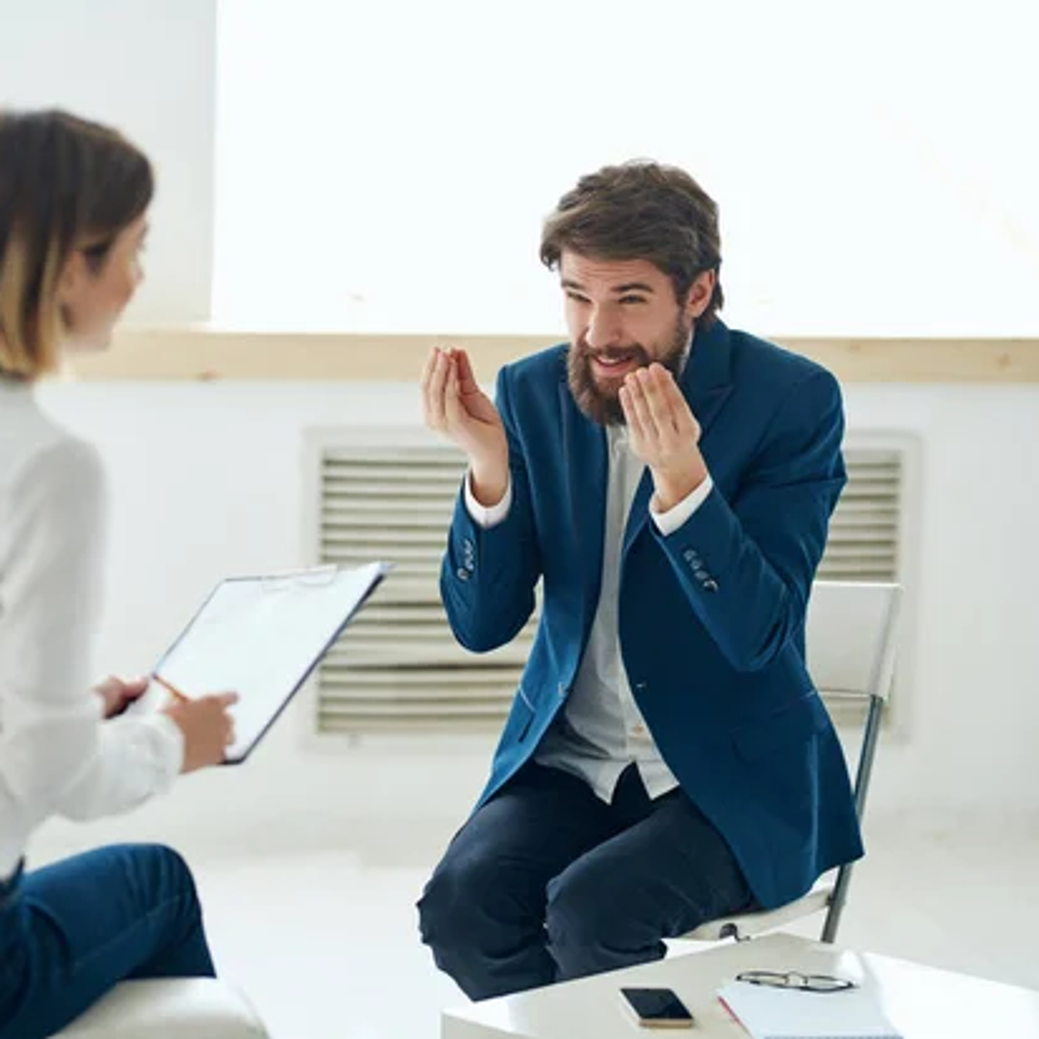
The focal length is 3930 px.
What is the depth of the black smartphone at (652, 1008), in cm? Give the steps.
Opposite edges: (621, 989), (693, 1024)
True span parallel to the image plane ≈ 7.0 cm
Span in pixels = √((693 - 621)² + (1024 - 989)²) = 80 px
Distance = focal length · true span / span in pixels = 3930 · 7.0 / 80 = 343.9 cm
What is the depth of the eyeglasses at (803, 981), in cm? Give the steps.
Opposite edges: (737, 975), (857, 987)
True span parallel to the image plane ≈ 11.0 cm
Span in pixels = √((857 - 737)² + (987 - 975)²) = 121 px
Distance = focal length · true span / span in pixels = 3930 · 11.0 / 121 = 357.3 cm
